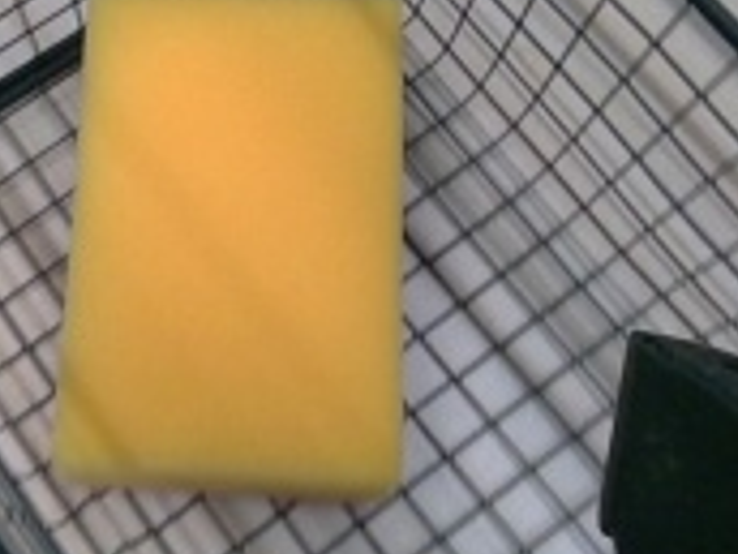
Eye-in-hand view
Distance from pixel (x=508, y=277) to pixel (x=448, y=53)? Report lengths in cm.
6
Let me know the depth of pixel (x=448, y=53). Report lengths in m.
0.25
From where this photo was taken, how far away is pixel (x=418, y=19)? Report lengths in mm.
252
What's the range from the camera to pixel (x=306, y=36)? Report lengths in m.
0.20
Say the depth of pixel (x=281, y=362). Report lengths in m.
0.18
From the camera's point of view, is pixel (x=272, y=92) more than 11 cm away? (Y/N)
Y
